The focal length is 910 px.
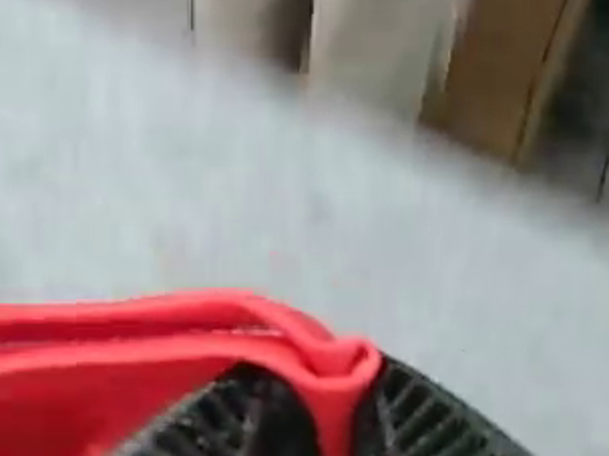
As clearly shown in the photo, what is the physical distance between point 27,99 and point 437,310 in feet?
0.84

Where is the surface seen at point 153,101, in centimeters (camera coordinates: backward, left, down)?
(-52.3, 8.4, -7.1)

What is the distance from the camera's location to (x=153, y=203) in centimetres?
48.4

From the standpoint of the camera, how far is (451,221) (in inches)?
18.88

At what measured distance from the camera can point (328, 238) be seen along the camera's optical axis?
0.47 metres

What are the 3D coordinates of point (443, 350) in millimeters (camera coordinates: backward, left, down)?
(-438, -67, 59)

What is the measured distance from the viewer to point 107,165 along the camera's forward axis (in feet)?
1.63

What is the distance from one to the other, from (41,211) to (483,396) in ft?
0.79

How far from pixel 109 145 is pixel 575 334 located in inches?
10.44

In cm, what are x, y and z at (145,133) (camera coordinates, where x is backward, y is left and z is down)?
(-51.0, 8.7, -5.2)

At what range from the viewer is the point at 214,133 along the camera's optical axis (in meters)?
0.51

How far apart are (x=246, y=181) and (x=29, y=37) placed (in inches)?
6.48

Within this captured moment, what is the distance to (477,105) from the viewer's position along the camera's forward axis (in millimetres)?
1239

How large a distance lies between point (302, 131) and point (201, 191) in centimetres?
6.8

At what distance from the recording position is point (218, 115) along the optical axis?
0.52m

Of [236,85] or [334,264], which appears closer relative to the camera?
[334,264]

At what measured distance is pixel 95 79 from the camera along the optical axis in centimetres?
53.1

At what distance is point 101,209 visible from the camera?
1.579 ft

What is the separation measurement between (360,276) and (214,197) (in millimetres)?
90
